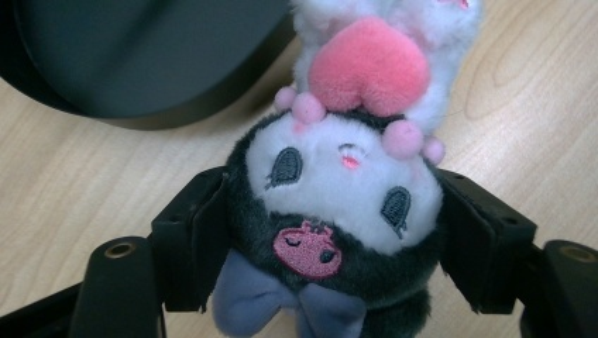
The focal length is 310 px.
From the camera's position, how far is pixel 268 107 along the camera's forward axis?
0.158m

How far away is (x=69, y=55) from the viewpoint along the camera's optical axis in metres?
0.164

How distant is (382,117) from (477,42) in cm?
11.8

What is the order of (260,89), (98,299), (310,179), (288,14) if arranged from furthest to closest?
(260,89) → (288,14) → (310,179) → (98,299)

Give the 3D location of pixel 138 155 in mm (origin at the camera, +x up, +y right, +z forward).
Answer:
(7, -85, 161)

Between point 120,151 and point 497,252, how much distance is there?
0.557 feet

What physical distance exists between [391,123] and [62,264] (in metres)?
0.183

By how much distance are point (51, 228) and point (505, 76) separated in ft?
0.814

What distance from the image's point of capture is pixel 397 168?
71mm

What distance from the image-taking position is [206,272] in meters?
0.073

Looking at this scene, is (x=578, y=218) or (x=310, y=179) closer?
(x=310, y=179)

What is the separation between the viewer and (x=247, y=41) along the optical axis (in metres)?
0.160

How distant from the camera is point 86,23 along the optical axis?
16.5cm

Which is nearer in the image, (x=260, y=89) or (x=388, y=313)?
(x=388, y=313)

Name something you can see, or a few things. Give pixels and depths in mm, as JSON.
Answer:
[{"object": "small plush toy", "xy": [339, 190], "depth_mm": 69}]

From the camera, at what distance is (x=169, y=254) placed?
66 mm

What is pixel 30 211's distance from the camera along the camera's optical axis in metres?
0.163

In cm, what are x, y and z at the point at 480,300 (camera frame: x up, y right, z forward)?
(-3.0, 4.1, 6.8)
